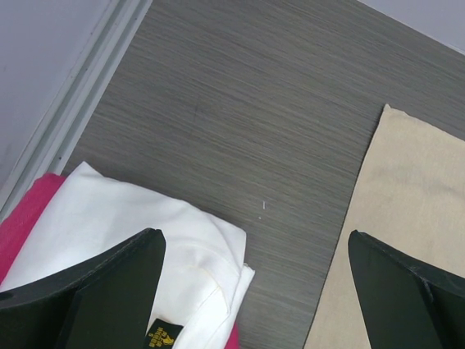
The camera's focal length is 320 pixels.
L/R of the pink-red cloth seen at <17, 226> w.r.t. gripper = left
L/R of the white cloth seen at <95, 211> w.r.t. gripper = left
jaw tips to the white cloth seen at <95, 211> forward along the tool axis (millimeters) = 123
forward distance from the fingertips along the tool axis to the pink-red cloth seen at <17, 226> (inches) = 4.3
